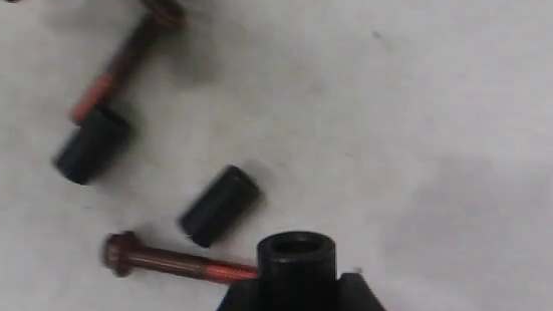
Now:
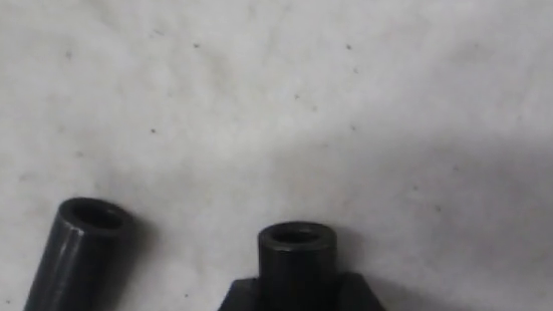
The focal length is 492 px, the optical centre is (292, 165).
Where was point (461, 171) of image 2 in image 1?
[286, 134]
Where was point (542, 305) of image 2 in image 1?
[306, 216]
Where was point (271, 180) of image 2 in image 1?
[194, 115]
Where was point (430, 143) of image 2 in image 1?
[275, 117]
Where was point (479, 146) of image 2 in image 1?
[297, 124]
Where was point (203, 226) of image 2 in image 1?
[152, 130]
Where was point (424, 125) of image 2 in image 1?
[275, 107]
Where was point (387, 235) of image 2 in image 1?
[242, 159]
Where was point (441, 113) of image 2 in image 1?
[284, 103]
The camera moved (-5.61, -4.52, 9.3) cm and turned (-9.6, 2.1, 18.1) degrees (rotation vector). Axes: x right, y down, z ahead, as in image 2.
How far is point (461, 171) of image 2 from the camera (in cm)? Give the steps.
Match in image 1: (286, 134)
Lens distortion: small
Corrected for the turn = (286, 134) rotated by (9.6, -2.1, -18.1) degrees = (245, 57)
Parallax in x = 245 - 461 = -216 px
Pixels from centre = 245 - 292 = -47 px
Depth = (focal length * move right - pixels from centre * move ahead) / parallax = (492 * (-5.61) - (-47) * 9.3) / (-216) = (-2760.12 - (-437.1)) / (-216) = -2323.02 / (-216) = 10.8 cm
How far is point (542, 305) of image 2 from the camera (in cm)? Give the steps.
Match in image 1: (306, 216)
Lens distortion: small
Corrected for the turn = (306, 216) rotated by (9.6, -2.1, -18.1) degrees = (290, 131)
Parallax in x = 290 - 542 = -252 px
Pixels from centre = 290 - 292 = -2 px
Depth = (focal length * move right - pixels from centre * move ahead) / parallax = (492 * (-5.61) - (-2) * 9.3) / (-252) = (-2760.12 - (-18.6)) / (-252) = -2741.52 / (-252) = 10.9 cm
